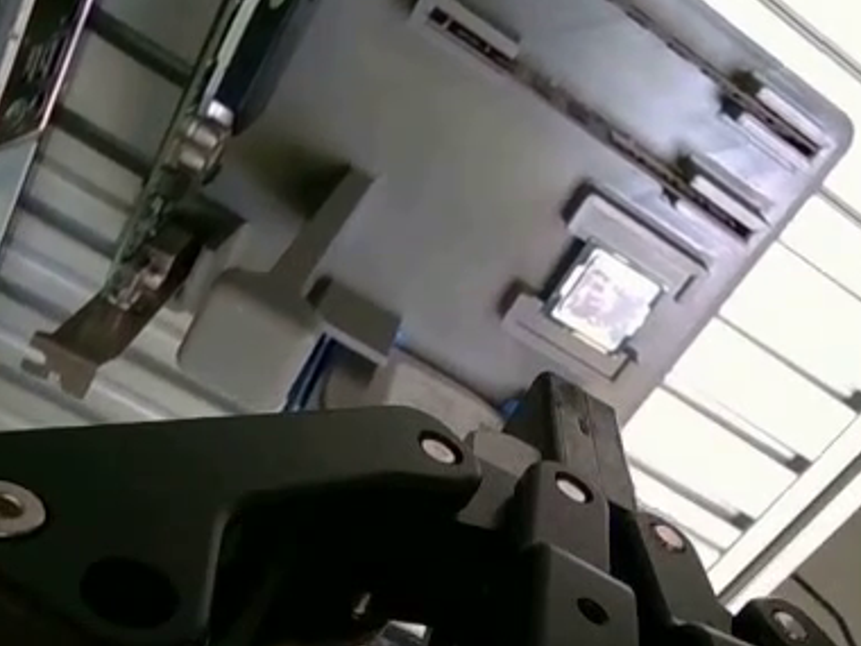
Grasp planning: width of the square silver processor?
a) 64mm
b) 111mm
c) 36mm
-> c) 36mm
